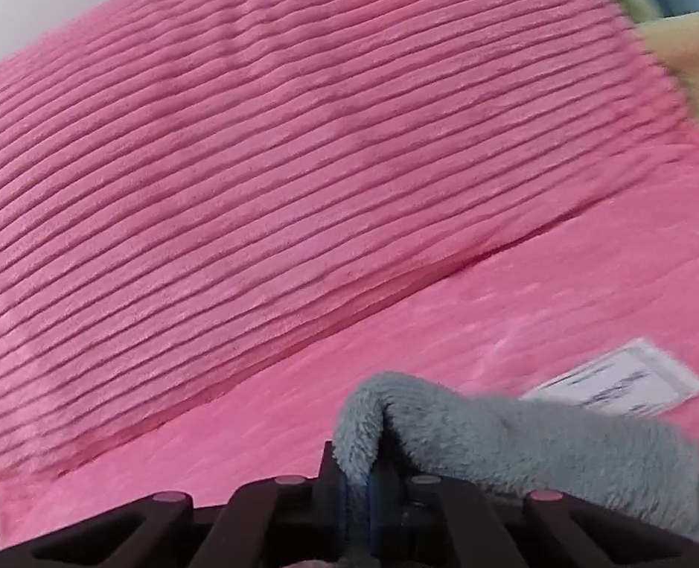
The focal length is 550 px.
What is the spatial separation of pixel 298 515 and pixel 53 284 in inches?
18.66

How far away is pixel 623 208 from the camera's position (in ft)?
1.534

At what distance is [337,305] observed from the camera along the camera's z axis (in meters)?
0.501

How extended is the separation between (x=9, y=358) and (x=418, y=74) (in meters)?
0.494

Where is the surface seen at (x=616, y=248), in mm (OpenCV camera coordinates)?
(213, -31, 406)

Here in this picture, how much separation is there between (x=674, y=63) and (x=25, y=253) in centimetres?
70.7

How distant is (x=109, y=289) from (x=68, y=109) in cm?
18.3

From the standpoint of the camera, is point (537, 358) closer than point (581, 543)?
No

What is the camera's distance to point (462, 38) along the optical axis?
50.8cm

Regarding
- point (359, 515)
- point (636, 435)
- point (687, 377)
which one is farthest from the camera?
point (687, 377)

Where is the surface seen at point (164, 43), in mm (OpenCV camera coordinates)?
(-180, -237, 483)

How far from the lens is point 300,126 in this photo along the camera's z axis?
49.0 centimetres

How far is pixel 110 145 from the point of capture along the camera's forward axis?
1.541 ft

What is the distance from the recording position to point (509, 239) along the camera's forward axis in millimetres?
505

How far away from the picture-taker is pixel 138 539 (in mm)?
69

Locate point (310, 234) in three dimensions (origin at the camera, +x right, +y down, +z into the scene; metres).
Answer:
(-0.034, -0.044, 0.491)

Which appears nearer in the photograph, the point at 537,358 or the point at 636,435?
the point at 636,435

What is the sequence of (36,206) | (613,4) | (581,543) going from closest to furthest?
1. (581,543)
2. (36,206)
3. (613,4)

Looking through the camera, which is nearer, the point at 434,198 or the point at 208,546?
the point at 208,546

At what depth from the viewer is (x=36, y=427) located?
1.624ft

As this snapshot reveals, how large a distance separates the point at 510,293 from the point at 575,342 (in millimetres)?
105

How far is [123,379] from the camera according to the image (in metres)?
0.494

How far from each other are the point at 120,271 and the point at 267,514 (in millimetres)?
449
